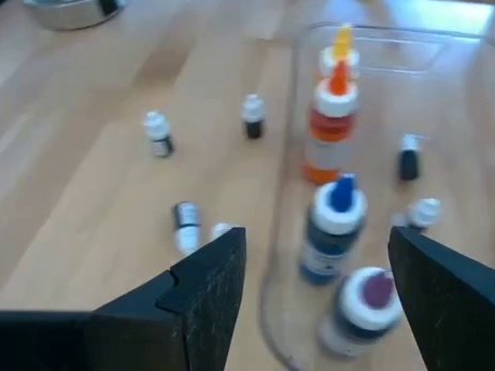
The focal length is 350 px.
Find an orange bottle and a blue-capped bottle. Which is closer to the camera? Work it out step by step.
Orange bottle: at (334, 106), depth ≈ 24.4 cm
Blue-capped bottle: at (336, 213), depth ≈ 19.1 cm
Comparison: 19.1 < 24.4
Answer: blue-capped bottle
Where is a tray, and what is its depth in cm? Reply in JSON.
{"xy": [439, 76], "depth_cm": 41.1}
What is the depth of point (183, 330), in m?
0.061
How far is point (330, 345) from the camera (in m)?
0.218
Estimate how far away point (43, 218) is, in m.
0.293
